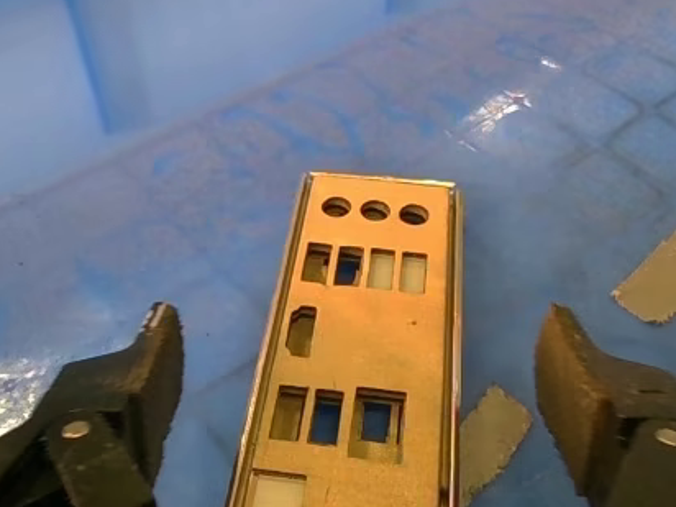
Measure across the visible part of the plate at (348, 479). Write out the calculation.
Real size ≈ 4.9 cm
Opposite edges: (250, 403), (458, 410)
Size in pixels = √((458 - 250)² + (410 - 403)²) = 208 px
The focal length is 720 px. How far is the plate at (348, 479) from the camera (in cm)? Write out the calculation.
Distance from the camera = focal length · real size / size in pixels = 720 · 4.9 / 208 = 17.0 cm
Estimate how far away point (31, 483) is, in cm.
11.1
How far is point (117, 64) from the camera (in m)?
0.22
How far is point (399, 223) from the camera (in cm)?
20.2
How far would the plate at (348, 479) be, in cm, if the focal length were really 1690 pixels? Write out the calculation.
Distance from the camera = focal length · real size / size in pixels = 1690 · 4.9 / 208 = 39.8 cm
